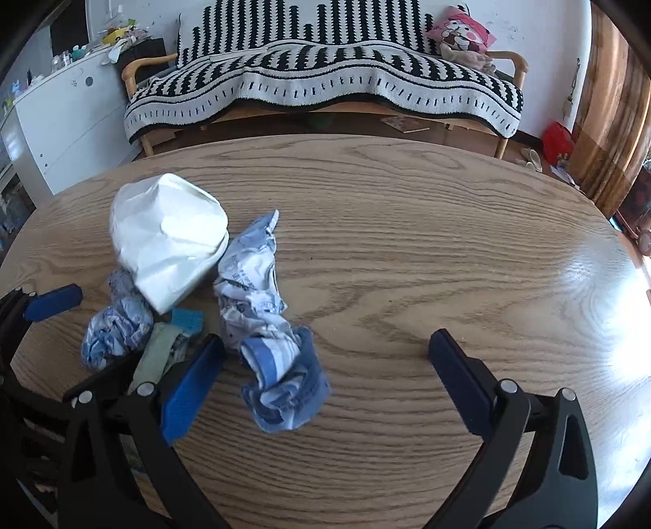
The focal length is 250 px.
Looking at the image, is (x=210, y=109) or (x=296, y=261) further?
(x=210, y=109)

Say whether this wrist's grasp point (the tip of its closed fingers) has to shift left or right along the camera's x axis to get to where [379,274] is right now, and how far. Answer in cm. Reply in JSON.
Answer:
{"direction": "right", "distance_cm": 2.9}

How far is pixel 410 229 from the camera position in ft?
0.524

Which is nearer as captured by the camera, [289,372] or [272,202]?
[289,372]

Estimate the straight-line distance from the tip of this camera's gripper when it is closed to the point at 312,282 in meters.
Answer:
0.030

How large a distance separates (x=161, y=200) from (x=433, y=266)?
151 millimetres

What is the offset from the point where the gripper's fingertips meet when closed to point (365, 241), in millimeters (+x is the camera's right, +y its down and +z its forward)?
(22, -52, 24)

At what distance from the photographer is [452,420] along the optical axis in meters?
0.091

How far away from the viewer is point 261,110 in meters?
0.716

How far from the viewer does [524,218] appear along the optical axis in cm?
17.1

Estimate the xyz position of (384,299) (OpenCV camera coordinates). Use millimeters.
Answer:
(30, 17, 130)

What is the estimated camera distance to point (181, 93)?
624 millimetres

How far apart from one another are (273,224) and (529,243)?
0.654 feet

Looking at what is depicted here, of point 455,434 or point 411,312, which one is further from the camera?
point 411,312

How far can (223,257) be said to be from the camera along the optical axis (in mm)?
121

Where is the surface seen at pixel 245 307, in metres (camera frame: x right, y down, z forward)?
(-0.034, 0.017, 0.100)

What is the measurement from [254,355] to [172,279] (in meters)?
0.055

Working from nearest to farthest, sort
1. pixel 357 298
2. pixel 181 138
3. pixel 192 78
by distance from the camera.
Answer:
pixel 357 298 → pixel 192 78 → pixel 181 138

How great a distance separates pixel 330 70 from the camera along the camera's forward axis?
61.1cm

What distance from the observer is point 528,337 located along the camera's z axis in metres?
0.111

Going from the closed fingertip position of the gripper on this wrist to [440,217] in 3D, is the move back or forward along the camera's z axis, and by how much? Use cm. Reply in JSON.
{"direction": "forward", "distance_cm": 3.8}

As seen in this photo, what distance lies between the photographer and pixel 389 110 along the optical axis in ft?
2.349

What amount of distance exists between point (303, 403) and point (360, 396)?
0.121 ft

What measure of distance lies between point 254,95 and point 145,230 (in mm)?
809

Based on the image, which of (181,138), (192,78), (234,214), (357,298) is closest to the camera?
(357,298)

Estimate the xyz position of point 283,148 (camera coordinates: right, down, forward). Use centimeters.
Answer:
(-4.3, -11.6, 22.4)
